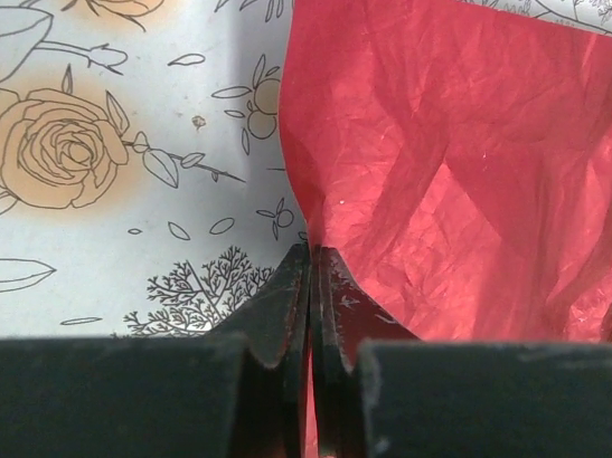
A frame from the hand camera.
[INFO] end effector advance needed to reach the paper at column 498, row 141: 55 millimetres
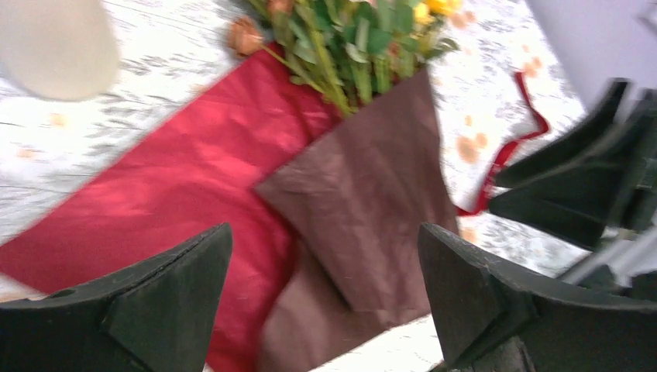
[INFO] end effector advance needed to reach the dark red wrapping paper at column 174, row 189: 132 millimetres
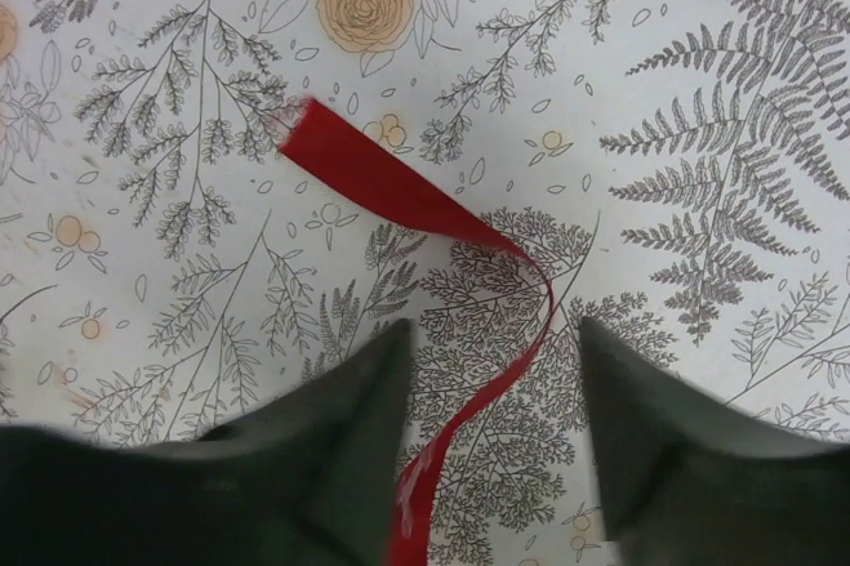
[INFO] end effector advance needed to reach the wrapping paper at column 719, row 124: 100 millimetres
